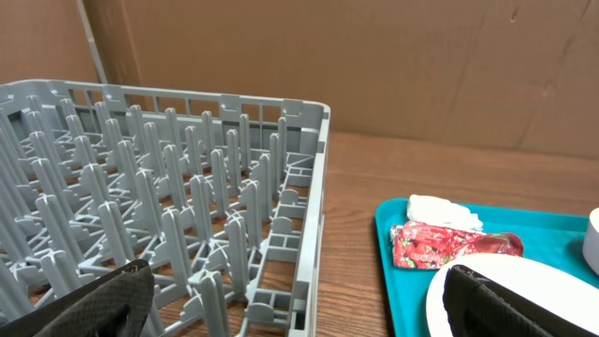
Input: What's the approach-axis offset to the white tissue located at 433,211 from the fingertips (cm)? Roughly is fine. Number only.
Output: 23
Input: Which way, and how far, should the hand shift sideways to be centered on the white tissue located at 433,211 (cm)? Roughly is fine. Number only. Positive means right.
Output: 16
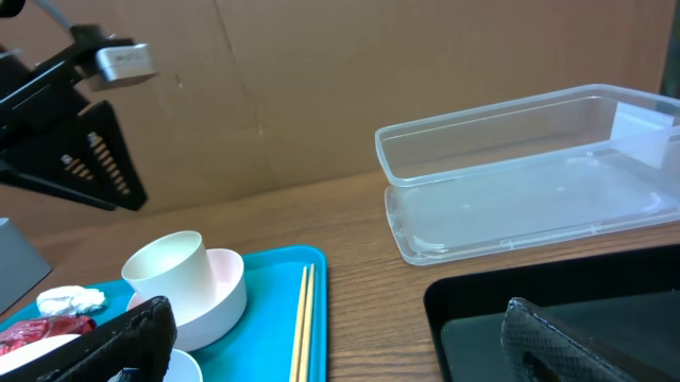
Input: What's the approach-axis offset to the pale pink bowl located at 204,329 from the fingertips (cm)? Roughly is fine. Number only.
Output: 16
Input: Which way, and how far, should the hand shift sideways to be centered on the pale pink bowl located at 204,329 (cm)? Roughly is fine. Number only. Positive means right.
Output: -12
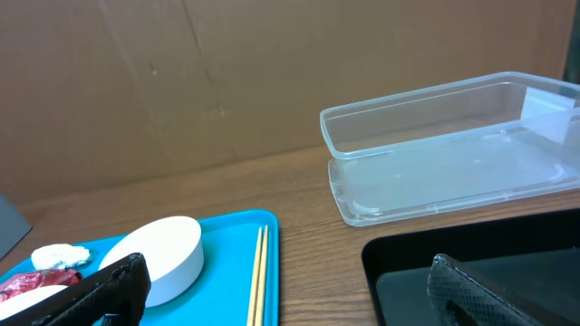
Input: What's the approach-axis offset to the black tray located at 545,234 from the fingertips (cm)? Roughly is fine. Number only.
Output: 16
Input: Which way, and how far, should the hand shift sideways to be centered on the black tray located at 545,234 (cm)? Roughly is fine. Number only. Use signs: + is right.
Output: 25
